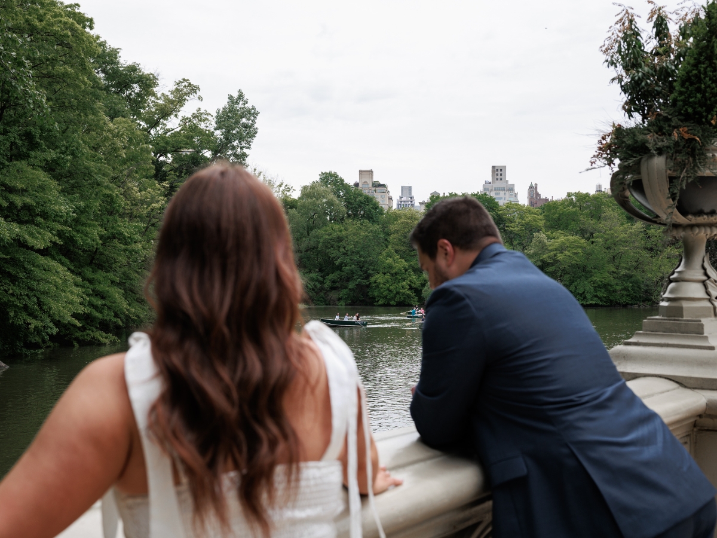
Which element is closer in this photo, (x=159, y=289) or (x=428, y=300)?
(x=159, y=289)

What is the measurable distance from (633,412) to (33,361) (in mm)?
20575

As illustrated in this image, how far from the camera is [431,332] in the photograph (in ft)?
4.95

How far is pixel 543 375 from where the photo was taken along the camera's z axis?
1.43 meters

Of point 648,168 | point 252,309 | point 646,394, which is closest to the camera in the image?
point 252,309

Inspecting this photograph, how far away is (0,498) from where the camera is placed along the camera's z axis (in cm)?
80

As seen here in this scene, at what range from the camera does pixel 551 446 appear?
4.55 ft

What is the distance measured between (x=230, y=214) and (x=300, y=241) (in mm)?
54830

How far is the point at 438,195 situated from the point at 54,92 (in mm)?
54660

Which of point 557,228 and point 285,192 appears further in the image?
point 557,228

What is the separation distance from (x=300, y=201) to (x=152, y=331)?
5490 cm

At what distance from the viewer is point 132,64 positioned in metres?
29.5

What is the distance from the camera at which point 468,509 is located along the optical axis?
1.49m

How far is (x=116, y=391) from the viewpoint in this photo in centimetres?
83

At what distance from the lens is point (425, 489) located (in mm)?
1353

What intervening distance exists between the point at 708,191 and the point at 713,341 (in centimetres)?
66

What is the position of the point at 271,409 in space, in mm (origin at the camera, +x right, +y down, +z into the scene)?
(-128, 206, 910)

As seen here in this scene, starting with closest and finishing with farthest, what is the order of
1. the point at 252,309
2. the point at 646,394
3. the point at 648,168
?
1. the point at 252,309
2. the point at 646,394
3. the point at 648,168

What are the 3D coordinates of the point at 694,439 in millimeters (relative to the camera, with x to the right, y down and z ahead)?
(1320, 668, 2430)

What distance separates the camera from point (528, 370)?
143cm

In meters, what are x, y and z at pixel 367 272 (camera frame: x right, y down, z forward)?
(0.82, 0.37, 58.34)

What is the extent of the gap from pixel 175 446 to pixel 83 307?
20645 mm

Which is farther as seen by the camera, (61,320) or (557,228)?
(557,228)
